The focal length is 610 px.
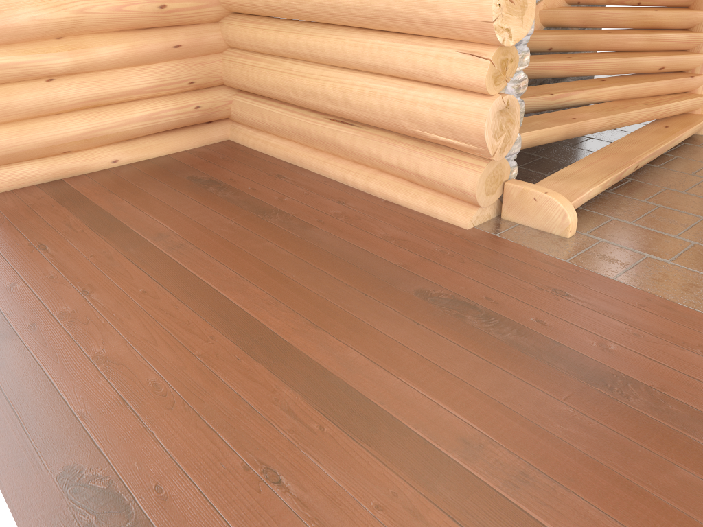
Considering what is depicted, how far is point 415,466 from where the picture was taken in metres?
2.28

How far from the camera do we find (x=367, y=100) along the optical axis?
176 inches

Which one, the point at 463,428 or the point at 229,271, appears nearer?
the point at 463,428

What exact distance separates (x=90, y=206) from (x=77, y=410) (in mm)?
2435

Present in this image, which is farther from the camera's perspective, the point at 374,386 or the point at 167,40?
the point at 167,40

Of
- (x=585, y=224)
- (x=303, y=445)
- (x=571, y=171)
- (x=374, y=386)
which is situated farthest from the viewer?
(x=571, y=171)

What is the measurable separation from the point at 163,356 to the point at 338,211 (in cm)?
191

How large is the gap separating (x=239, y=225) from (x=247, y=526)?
253 cm

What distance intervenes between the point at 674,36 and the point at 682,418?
14.6ft

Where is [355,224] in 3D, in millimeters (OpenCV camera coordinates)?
(26, -270, 4237)

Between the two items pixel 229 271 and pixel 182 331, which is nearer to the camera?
pixel 182 331

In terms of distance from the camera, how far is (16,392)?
271cm

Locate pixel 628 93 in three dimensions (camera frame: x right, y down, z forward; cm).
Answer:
(248, -152, 546)

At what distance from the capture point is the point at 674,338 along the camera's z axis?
296 centimetres

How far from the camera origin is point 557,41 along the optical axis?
18.6 feet

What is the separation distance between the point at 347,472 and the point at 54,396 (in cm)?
137

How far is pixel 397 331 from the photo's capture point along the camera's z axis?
307 centimetres

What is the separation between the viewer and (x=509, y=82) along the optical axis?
3.96 metres

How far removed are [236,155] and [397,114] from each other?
1991mm

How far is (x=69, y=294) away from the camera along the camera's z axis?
3.48 m

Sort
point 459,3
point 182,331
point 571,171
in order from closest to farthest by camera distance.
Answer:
point 182,331 < point 459,3 < point 571,171

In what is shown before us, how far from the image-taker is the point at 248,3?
16.9ft

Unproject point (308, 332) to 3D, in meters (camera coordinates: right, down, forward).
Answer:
(-0.22, 0.35, 3.08)
